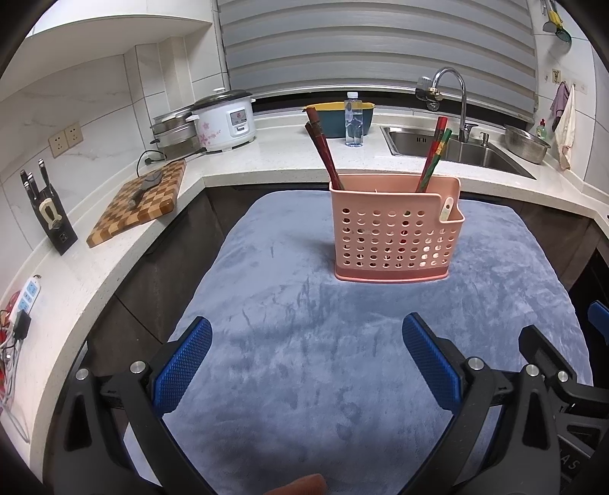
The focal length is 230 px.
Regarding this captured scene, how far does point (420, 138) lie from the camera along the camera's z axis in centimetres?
86.9

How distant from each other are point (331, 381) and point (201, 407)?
158mm

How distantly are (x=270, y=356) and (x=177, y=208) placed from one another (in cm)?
47.8

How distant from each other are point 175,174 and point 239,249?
41.9 cm

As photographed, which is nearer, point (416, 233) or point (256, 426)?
point (256, 426)

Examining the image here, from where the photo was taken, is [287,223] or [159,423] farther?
[287,223]

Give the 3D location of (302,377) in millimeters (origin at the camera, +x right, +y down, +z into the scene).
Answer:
(-3, 149, 238)

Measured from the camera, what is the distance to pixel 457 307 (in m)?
0.270

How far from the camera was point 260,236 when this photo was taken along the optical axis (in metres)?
0.459

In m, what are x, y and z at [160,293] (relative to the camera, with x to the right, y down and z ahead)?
(-0.371, 0.118, 0.512)

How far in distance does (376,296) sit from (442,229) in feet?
0.432

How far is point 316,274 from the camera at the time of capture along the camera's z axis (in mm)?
362

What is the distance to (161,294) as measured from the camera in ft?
1.688

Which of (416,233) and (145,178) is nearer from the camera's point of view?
(416,233)

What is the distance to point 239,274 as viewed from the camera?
38.4 centimetres

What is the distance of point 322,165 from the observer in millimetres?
581

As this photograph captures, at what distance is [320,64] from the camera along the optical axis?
2.755 ft

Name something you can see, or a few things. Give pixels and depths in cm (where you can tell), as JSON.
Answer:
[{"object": "black knife block", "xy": [50, 213]}, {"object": "perforated pink plastic utensil basket", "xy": [396, 232], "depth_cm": 28.0}]
